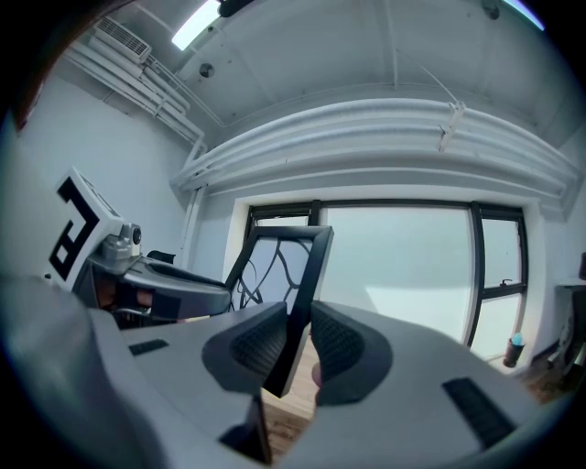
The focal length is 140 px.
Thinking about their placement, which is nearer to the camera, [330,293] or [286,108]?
[330,293]

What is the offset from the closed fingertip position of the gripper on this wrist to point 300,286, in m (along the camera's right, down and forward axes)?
(0.010, -0.005, 0.012)

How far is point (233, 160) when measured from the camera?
119.8 centimetres

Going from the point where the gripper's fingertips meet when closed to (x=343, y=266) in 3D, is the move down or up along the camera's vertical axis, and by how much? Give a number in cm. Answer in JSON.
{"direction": "down", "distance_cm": 26.9}

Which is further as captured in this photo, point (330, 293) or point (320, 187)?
point (330, 293)

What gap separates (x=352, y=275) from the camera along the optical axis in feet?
4.017

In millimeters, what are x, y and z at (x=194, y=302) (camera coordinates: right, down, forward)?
(-87, 59, 94)

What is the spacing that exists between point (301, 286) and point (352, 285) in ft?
4.214

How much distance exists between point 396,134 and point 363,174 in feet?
1.331

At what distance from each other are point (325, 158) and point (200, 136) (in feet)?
6.206

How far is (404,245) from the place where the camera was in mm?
1085

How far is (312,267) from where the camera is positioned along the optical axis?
12.2 centimetres

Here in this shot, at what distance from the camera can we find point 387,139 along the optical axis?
73.3 cm

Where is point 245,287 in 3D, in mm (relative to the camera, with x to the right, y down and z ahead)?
(-55, 58, 136)

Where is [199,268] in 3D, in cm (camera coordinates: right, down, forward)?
(-134.7, 49.4, 162.3)

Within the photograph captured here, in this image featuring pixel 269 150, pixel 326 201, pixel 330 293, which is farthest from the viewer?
pixel 326 201

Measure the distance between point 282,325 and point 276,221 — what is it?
1.597m

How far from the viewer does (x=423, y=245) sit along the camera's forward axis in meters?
1.005

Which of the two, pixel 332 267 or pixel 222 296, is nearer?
pixel 222 296

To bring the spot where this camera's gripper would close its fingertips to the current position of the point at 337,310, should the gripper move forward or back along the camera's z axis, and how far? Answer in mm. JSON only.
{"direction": "back", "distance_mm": 19}

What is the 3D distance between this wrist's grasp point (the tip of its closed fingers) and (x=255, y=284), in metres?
0.047

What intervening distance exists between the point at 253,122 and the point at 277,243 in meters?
2.288

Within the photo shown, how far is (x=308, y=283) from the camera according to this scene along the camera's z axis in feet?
0.385

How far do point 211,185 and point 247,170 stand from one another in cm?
90.9

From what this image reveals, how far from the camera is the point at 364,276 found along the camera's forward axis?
118.0 cm

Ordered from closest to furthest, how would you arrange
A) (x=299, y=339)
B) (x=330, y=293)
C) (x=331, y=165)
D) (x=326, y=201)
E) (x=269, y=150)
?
1. (x=299, y=339)
2. (x=269, y=150)
3. (x=331, y=165)
4. (x=330, y=293)
5. (x=326, y=201)

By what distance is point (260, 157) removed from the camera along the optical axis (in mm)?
1086
